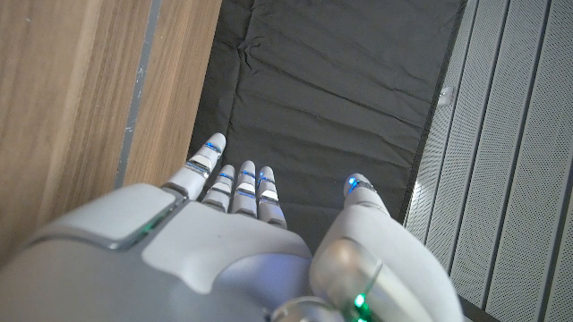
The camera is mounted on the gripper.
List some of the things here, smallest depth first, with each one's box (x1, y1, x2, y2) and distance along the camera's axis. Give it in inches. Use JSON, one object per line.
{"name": "brown wooden panel", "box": [124, 0, 221, 184], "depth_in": 12.5}
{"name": "black fabric sheet", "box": [190, 0, 460, 250], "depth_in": 26.5}

